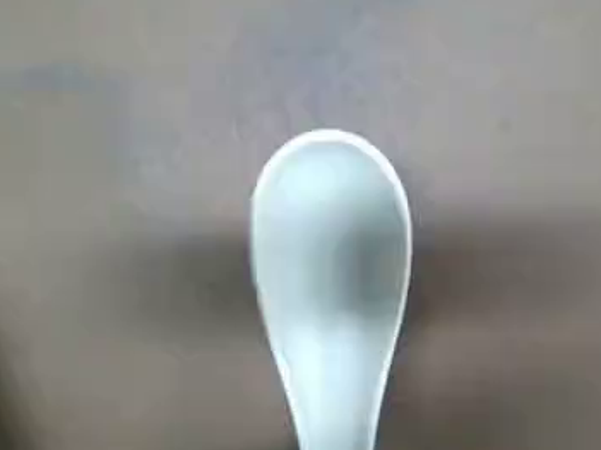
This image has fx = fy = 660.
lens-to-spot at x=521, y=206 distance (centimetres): 18
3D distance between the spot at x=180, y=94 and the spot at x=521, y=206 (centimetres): 10
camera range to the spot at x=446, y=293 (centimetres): 19
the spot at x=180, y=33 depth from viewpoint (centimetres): 19
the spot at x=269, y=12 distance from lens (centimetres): 19
